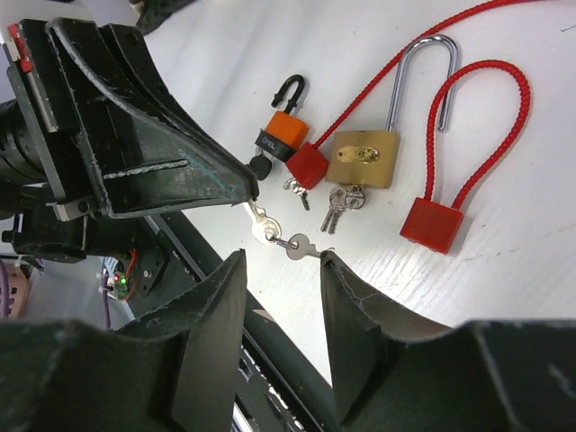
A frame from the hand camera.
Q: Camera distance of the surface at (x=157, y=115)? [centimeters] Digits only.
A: 17.3
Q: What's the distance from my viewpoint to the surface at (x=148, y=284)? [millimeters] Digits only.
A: 455
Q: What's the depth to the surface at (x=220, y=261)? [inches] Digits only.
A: 15.7
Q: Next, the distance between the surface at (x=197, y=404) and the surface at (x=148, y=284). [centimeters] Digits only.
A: 42.3
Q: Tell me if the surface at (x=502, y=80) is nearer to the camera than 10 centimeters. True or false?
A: False.
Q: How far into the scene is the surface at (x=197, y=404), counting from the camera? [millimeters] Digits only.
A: 67
